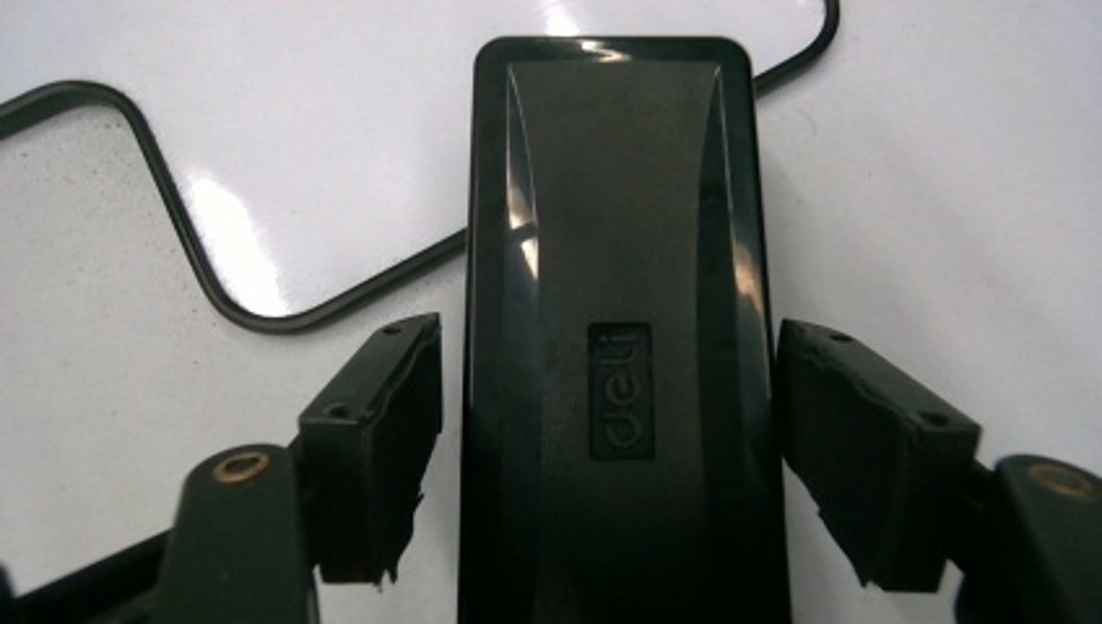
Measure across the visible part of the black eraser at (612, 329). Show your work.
Actual size ≈ 4.5 cm
Edge pixels: (469, 330), (767, 328)
Size in pixels = √((767 − 469)² + (330 − 328)²) = 298 px
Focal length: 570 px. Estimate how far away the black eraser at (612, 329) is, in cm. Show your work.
Distance from the camera = focal length × actual size / size in pixels = 570 × 4.5 / 298 = 8.6 cm
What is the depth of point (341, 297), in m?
0.120
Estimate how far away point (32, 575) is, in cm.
11.2
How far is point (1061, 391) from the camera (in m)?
0.115
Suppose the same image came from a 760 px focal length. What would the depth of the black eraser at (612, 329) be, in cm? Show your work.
Distance from the camera = focal length × actual size / size in pixels = 760 × 4.5 / 298 = 11.5 cm
